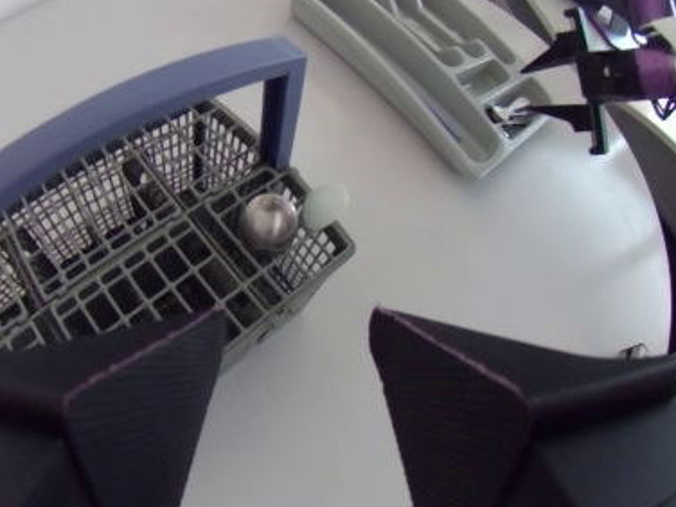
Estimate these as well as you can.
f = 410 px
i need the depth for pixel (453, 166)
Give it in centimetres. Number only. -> 43.3
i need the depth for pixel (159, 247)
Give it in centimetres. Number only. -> 19.7
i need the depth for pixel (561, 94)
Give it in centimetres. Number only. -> 62.8
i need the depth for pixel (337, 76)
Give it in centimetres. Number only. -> 45.7
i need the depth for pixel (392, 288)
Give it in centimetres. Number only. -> 36.1
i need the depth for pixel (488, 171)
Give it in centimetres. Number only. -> 46.3
